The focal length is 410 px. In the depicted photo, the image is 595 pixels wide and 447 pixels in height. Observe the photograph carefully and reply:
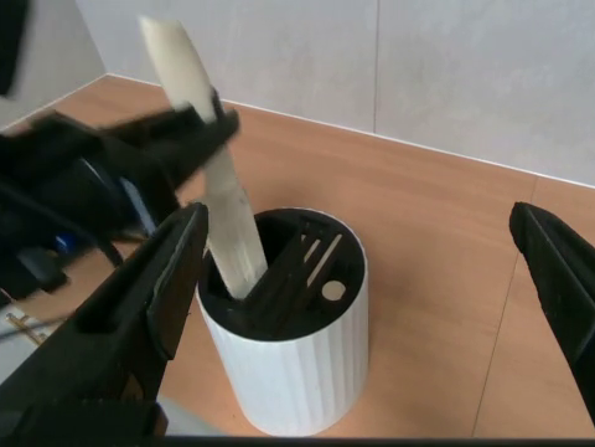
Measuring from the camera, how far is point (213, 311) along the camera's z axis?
13.70 inches

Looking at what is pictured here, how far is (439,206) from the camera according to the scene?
27.06 inches

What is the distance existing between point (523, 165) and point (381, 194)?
0.254 metres

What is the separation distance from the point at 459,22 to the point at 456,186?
0.873 feet

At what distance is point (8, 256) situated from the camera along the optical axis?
22.1 centimetres

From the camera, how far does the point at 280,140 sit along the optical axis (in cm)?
85.7

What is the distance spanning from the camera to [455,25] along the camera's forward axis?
60.2 cm

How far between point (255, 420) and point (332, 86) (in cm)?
60.4

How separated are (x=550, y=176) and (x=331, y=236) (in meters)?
0.508

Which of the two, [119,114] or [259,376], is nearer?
[259,376]

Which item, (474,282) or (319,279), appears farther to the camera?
(474,282)

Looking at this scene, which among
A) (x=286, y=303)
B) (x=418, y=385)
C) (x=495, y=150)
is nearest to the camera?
(x=286, y=303)

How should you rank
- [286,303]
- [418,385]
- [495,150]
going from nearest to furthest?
[286,303] → [418,385] → [495,150]

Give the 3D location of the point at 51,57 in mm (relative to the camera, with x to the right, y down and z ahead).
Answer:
(-578, -392, 1008)

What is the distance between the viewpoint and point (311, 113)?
86.1 cm

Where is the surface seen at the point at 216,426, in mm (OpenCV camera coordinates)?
(-91, 231, 469)

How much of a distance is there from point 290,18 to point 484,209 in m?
0.489

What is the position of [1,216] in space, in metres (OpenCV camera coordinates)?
(-0.148, -0.003, 0.216)

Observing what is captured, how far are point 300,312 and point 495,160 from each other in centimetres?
54.1

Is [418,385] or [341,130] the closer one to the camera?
[418,385]

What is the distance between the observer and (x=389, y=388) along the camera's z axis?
18.94 inches

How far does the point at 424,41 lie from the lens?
642mm

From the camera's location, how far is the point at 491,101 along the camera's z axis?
0.642 metres
